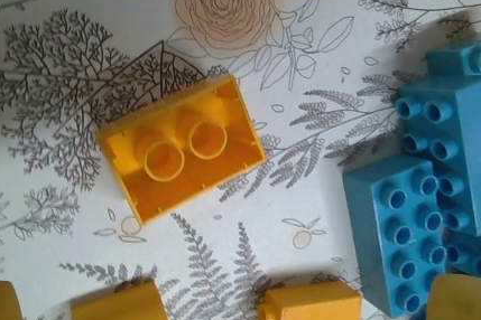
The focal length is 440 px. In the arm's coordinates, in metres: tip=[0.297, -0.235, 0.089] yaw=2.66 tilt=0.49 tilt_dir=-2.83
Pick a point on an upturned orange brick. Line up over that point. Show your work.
Upturned orange brick: at (181, 147)
Going straight down, the gripper lands at: (152, 211)
Offset right in the picture ~ 0.007 m
Offset up in the picture ~ 0.026 m
Picture right, in the arm's axes = (cos(yaw), sin(yaw)) = (cos(2.66), sin(2.66)) = (-0.886, 0.463)
Picture up, in the arm's axes = (-sin(yaw), cos(yaw)) = (-0.463, -0.886)
Move = offset right * picture right + offset up * picture up = 0.007 * (-0.886, 0.463) + 0.026 * (-0.463, -0.886) = (-0.018, -0.020) m
New position = tip + move = (0.297, -0.235) + (-0.018, -0.020) = (0.279, -0.255) m
Distance to move = sqrt((-0.018)**2 + (-0.020)**2) = 0.027 m
Lined up before moving (within 0.02 m)? 0.027 >= 0.02, so no
